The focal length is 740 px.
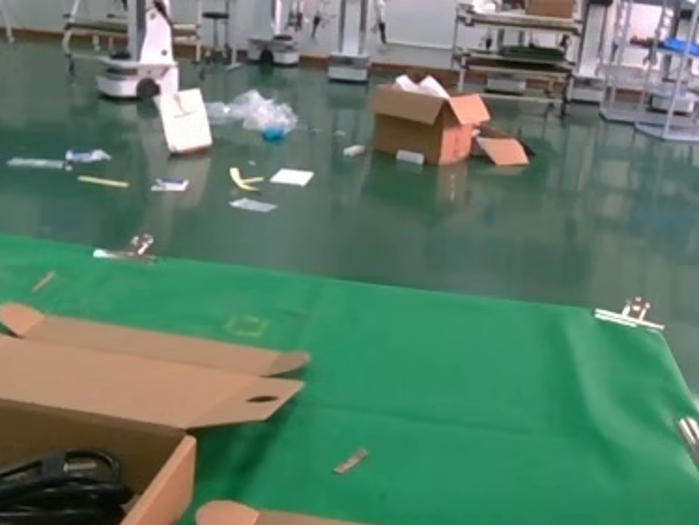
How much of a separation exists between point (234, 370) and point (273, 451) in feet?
0.39

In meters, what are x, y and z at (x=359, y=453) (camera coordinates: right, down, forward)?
(0.009, 0.147, 0.573)

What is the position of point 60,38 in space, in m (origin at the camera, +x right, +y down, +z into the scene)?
(-2.814, -2.196, 7.240)

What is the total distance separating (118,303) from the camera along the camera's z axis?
78.8cm

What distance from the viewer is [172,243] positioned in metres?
3.13

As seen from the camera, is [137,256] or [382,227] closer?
[137,256]

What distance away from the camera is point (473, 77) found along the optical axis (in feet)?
21.95

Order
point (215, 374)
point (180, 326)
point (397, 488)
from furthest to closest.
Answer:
point (180, 326) > point (215, 374) > point (397, 488)

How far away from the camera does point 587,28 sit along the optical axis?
6.35 meters

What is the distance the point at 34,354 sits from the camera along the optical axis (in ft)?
2.13

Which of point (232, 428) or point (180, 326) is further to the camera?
point (180, 326)

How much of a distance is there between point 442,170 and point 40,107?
9.433ft

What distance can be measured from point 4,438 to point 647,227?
146.84 inches

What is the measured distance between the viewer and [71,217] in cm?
333.7

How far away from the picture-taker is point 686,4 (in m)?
5.64

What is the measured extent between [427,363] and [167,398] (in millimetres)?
263

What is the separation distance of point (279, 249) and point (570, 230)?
1.51 metres

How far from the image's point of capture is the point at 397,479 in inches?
21.38

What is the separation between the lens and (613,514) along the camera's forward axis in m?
0.52

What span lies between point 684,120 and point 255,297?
610.1 cm

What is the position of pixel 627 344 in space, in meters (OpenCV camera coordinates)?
(0.298, 0.088, 0.772)

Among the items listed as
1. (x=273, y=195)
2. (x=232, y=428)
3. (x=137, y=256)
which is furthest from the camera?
(x=273, y=195)

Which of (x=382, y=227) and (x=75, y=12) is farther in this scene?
(x=75, y=12)
